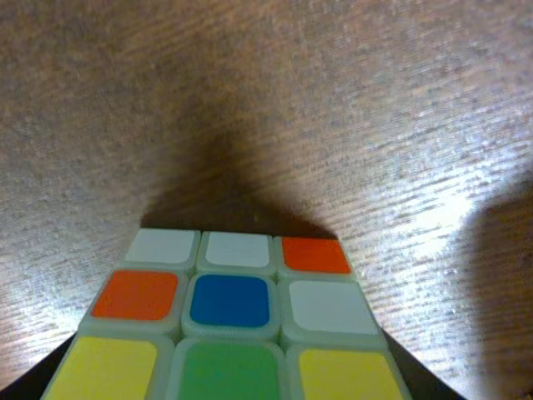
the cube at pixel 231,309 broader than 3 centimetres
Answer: no
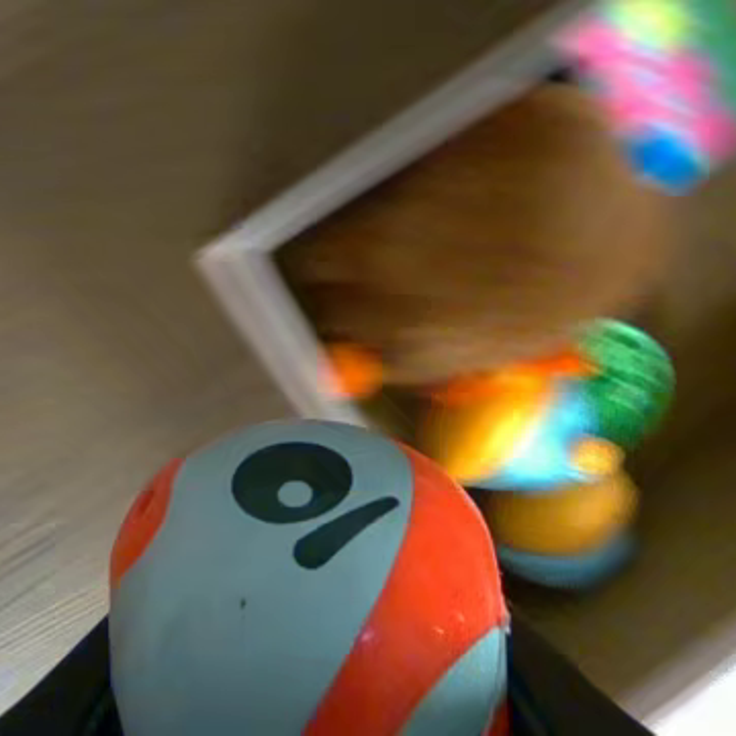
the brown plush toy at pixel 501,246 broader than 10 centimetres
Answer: no
